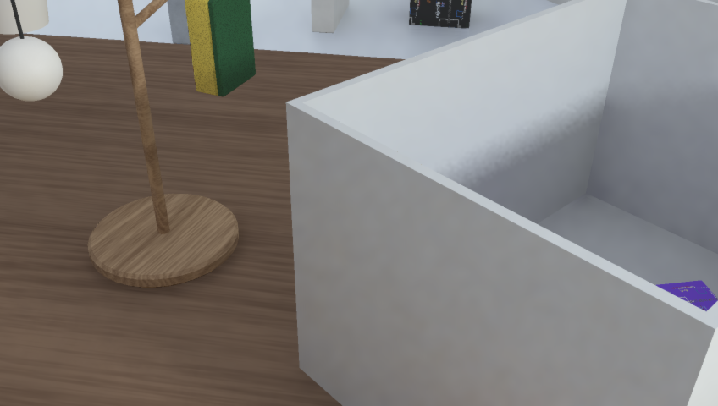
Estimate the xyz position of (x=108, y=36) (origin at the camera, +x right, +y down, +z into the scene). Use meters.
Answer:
(-1.166, -0.775, 3.387)

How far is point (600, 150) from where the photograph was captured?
722mm

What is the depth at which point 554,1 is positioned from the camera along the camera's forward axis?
3.859m

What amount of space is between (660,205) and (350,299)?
383 mm

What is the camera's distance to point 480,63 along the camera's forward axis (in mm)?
534

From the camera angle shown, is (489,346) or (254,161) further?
(254,161)

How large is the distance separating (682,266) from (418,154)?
0.954ft

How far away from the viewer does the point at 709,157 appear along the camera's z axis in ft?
2.102

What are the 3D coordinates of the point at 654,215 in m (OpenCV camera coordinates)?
(0.286, 0.012, 0.704)

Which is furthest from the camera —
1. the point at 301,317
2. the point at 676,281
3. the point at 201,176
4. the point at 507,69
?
the point at 201,176

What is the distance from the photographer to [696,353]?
0.279m

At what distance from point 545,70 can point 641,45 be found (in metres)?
0.114

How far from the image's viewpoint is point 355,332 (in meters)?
0.467

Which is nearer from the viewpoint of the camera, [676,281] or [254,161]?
[676,281]

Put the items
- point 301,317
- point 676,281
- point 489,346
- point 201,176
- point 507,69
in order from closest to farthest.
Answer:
point 489,346 → point 301,317 → point 507,69 → point 676,281 → point 201,176

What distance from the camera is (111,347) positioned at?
56.6 cm

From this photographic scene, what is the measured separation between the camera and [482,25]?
3.556 metres

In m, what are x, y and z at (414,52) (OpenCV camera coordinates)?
(0.249, -0.678, 3.259)

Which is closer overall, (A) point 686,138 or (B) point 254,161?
(A) point 686,138

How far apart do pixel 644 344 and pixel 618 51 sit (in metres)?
0.439

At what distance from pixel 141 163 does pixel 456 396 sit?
20.33 inches

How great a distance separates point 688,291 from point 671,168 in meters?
0.151

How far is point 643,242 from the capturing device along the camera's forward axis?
26.88 inches
